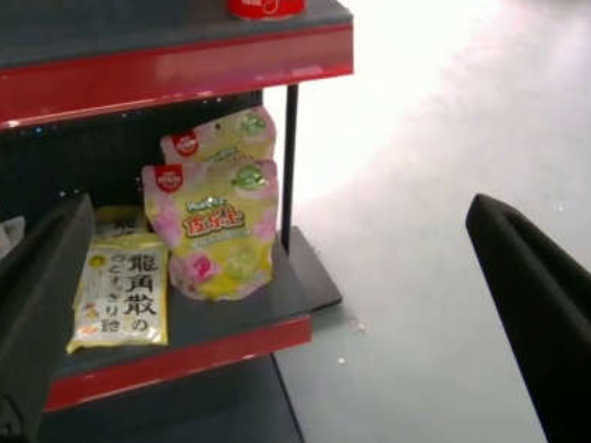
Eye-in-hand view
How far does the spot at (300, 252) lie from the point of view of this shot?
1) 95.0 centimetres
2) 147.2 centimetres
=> 2
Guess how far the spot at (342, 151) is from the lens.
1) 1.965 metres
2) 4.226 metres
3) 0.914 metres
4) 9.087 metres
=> 1
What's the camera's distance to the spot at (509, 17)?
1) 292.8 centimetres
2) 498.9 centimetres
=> 1
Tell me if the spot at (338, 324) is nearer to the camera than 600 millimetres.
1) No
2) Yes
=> 1
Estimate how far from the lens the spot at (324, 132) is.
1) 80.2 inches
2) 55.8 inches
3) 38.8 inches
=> 1
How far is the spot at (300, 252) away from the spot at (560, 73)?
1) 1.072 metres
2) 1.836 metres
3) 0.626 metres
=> 2
